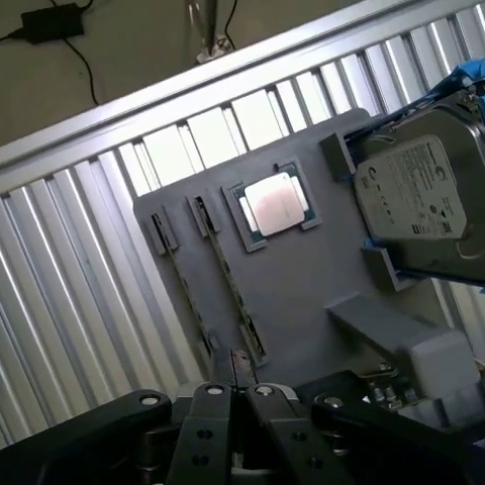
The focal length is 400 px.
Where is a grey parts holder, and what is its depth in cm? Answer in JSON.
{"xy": [253, 285], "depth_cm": 32.9}
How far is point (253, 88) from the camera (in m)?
0.331
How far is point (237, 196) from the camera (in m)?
0.315
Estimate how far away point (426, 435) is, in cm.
8.5
